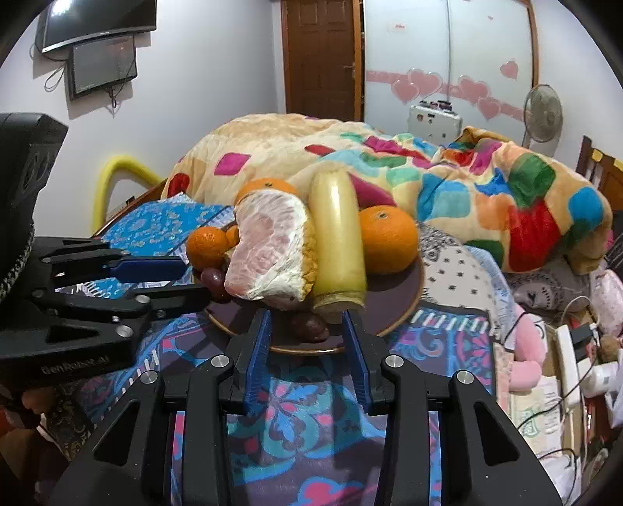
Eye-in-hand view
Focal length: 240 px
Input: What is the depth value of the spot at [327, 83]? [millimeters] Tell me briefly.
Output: Roughly 2048 mm from the viewpoint.
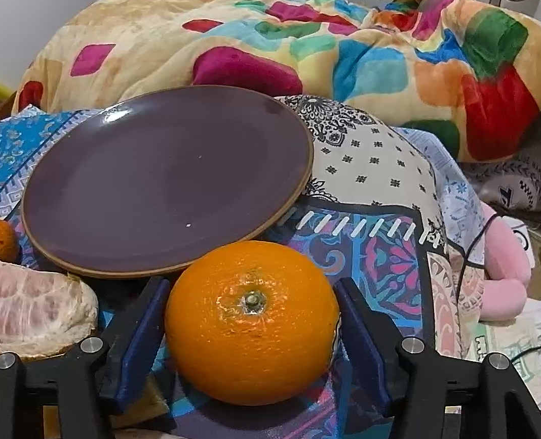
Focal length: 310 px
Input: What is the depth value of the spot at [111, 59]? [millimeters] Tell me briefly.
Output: Roughly 453 mm from the viewpoint.
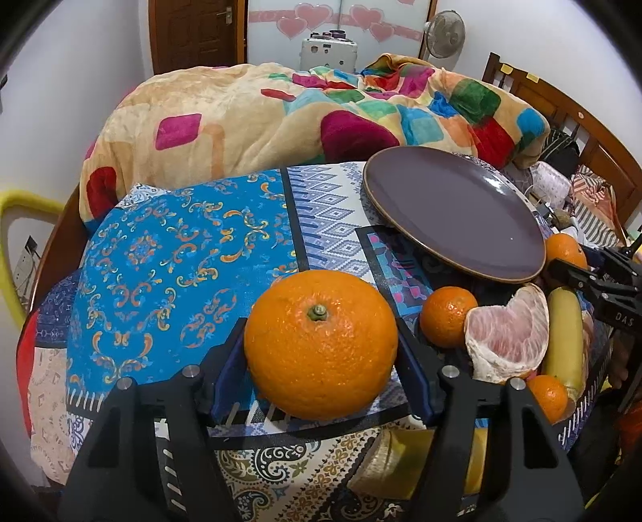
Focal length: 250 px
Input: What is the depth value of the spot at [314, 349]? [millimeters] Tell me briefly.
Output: Roughly 78 mm from the viewpoint.
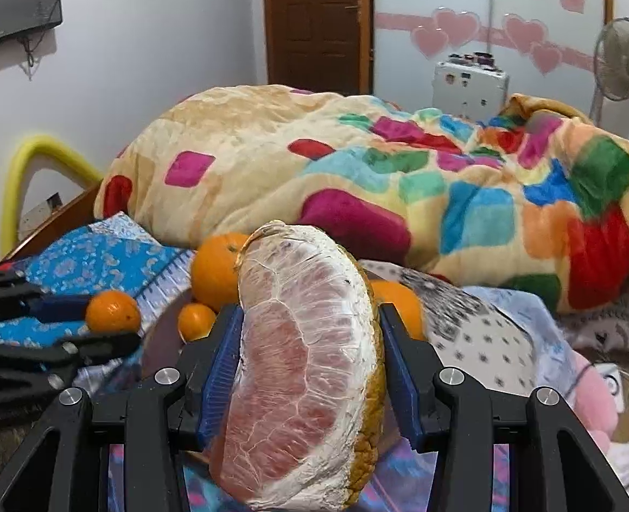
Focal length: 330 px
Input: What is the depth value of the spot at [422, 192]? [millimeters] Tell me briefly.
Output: Roughly 490 mm from the viewpoint.
